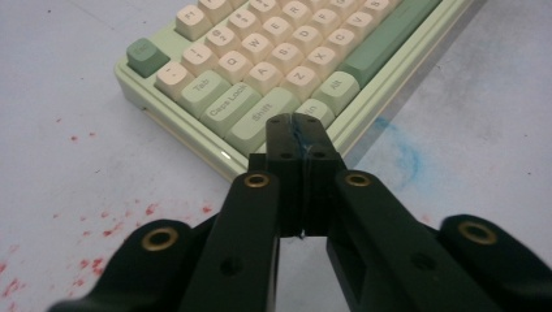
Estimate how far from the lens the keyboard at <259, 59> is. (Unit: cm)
16.5 cm
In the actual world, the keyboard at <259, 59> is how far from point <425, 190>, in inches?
4.6 in
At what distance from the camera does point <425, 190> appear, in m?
0.145 m
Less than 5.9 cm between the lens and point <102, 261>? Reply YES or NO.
NO
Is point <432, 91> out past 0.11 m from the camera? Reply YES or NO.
YES
